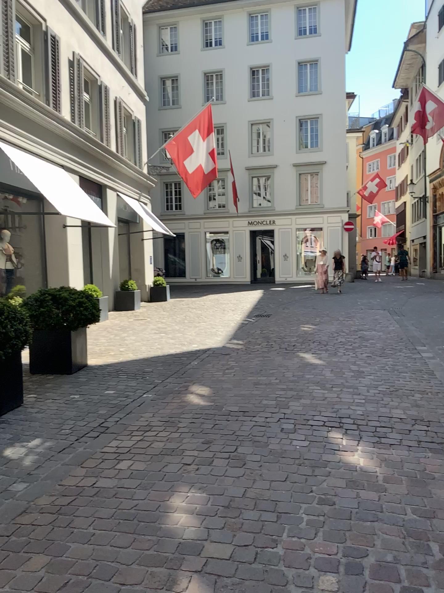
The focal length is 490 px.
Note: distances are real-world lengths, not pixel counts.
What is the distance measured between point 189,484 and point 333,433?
1246mm

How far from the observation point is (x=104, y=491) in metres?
2.75

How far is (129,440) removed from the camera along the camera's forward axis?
3529 millimetres

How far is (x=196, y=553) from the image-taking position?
214cm

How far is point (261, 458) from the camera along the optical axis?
3.12 m

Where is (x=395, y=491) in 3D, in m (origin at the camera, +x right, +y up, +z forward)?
(0.94, -1.07, 2.68)

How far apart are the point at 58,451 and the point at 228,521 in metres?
1.52

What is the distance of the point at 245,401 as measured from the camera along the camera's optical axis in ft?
14.4

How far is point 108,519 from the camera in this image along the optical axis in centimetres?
245

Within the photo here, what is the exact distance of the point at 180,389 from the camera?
4852mm

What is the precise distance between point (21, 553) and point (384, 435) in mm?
2431

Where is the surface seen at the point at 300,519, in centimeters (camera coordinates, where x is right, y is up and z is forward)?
(38, -109, 240)

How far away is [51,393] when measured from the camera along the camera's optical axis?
4852mm

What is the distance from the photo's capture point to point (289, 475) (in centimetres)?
288

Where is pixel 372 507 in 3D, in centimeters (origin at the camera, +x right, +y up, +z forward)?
(76, -108, 250)
